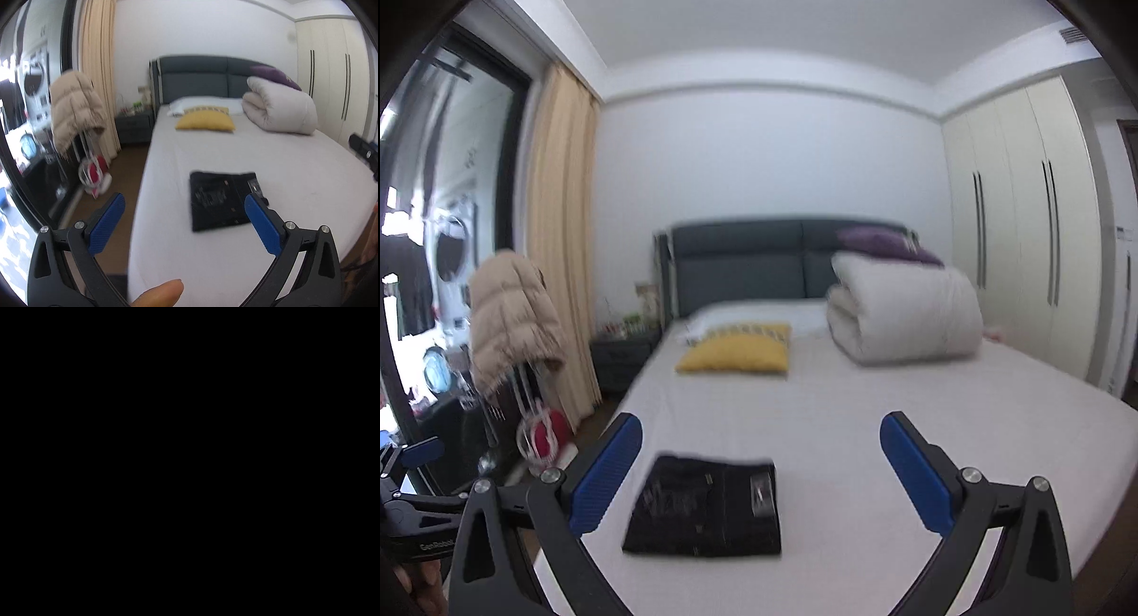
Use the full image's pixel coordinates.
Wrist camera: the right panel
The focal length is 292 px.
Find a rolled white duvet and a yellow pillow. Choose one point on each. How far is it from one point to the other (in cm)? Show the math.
Rolled white duvet: pixel (901, 318), depth ≈ 96.8 cm
Yellow pillow: pixel (735, 353), depth ≈ 106.8 cm
Difference in the image plane ≈ 61.6 cm
Depth difference = 106.8 - 96.8 = 10.0 cm
Straight-line distance = sqrt(difference in the image plane^2 + depth difference^2) = sqrt(61.6^2 + 10.0^2) = 62.4 cm
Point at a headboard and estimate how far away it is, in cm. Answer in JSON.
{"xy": [739, 266], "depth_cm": 195.0}
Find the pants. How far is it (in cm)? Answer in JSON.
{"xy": [707, 508], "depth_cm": 41.1}
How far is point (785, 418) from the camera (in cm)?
74.8
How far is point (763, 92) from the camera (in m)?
1.766
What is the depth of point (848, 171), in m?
2.004
